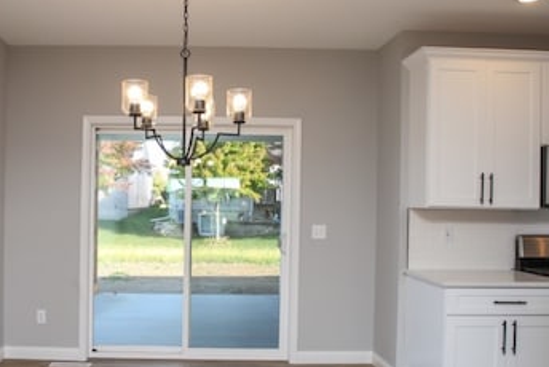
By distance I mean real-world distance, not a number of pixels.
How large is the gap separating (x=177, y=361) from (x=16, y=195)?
6.45 feet

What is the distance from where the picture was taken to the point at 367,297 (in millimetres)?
4702

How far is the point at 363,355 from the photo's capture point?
467 centimetres

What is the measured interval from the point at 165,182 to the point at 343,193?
1.53 metres

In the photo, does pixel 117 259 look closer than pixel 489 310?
No

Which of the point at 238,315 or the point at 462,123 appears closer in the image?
the point at 462,123

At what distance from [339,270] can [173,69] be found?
86.5 inches

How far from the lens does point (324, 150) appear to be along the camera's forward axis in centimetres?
468

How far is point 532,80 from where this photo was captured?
409cm

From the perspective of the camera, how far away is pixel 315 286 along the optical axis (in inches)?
182

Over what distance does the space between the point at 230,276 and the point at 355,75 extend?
202 cm

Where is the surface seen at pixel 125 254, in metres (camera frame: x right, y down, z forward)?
(-1.31, 0.63, 4.57)

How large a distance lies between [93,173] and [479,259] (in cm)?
315

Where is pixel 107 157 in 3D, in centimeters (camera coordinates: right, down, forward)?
(-146, -23, 454)

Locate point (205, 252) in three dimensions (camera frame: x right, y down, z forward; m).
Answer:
(-0.62, 0.61, 4.67)

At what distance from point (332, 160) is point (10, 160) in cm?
273

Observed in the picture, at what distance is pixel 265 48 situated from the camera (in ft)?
15.1

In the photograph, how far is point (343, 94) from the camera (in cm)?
472

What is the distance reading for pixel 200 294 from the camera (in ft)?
15.3

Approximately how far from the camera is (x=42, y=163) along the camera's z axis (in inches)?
170

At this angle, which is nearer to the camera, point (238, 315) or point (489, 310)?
point (489, 310)
